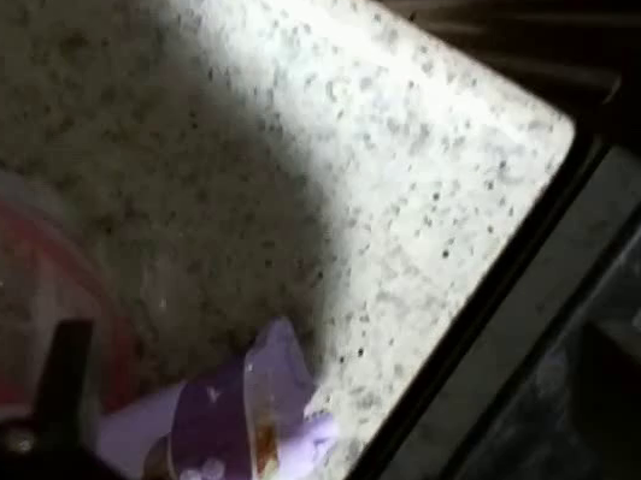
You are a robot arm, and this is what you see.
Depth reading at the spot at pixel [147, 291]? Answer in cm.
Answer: 30.6
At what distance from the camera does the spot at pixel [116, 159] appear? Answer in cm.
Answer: 29.3
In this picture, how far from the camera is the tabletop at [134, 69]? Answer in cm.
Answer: 28.7
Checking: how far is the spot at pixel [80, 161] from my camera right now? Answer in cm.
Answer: 29.1
